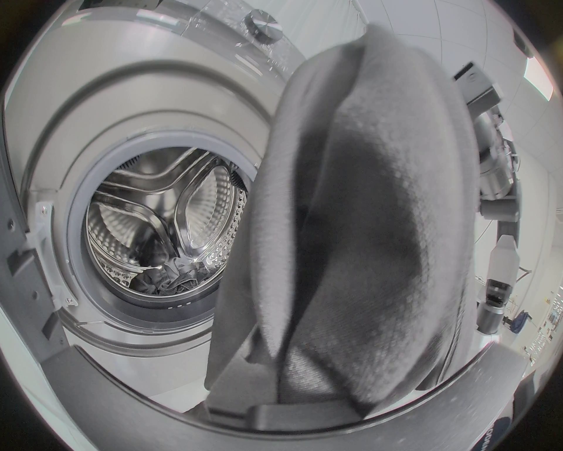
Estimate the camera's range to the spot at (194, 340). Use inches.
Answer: Somewhere near 9.8 inches.
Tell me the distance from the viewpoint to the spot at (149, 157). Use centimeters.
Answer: The camera is 29.8 centimeters from the spot at (149, 157).
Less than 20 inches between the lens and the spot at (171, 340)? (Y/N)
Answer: Y
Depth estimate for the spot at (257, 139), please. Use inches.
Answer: The depth is 8.1 inches.
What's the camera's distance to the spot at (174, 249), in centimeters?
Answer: Roughly 43.6 centimeters from the viewpoint.
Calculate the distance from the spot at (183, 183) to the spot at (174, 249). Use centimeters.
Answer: I'd say 21.9 centimeters.
